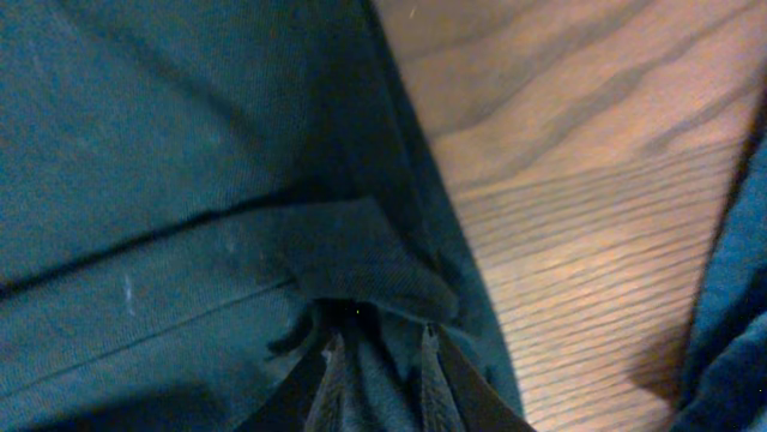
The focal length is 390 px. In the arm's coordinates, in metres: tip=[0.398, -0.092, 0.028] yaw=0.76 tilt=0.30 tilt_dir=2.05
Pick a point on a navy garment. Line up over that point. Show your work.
Navy garment: pixel (723, 402)
Where the gripper would land: (371, 304)
Gap right in the picture ≈ 0.119 m
Gap up in the picture ≈ -0.033 m
Picture right, in the arm's axes = (cos(yaw), sin(yaw)) = (cos(0.76), sin(0.76)) = (0.725, 0.689)
Picture up, in the arm's axes = (-sin(yaw), cos(yaw)) = (-0.689, 0.725)
Move = gap right * picture right + gap up * picture up = 0.119 * (0.725, 0.689) + (-0.033) * (-0.689, 0.725) = (0.109, 0.058) m
New position = tip + move = (0.398, -0.092) + (0.109, 0.058) = (0.507, -0.034) m
Length of the move = sqrt(0.109^2 + 0.058^2) = 0.123 m
Lined up to begin with (within 0.02 m)? 0.123 >= 0.02, so no
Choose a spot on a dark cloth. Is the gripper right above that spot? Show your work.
Dark cloth: pixel (228, 216)
Where the gripper would land: (371, 304)
Gap right in the picture ≈ -0.046 m
Gap up in the picture ≈ 0.030 m
Picture right, in the arm's axes = (cos(yaw), sin(yaw)) = (cos(0.76), sin(0.76)) = (0.725, 0.689)
Picture up, in the arm's axes = (-sin(yaw), cos(yaw)) = (-0.689, 0.725)
Move = gap right * picture right + gap up * picture up = -0.046 * (0.725, 0.689) + 0.030 * (-0.689, 0.725) = (-0.054, -0.010) m
New position = tip + move = (0.398, -0.092) + (-0.054, -0.010) = (0.344, -0.102) m
Length of the move = sqrt((-0.054)^2 + (-0.010)^2) = 0.055 m
Lined up (within 0.02 m)? 0.055 >= 0.02, so no
